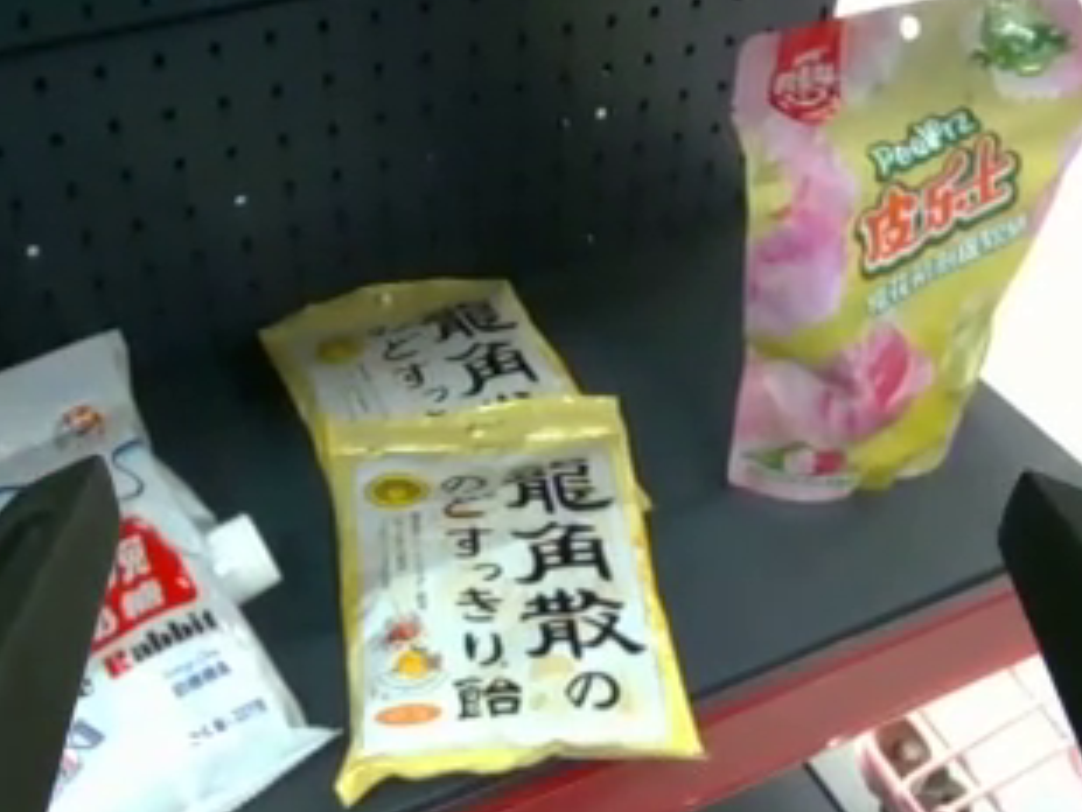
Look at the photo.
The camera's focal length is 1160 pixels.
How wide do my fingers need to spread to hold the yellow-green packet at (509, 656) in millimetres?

120 mm

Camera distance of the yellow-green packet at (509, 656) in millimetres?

431 mm

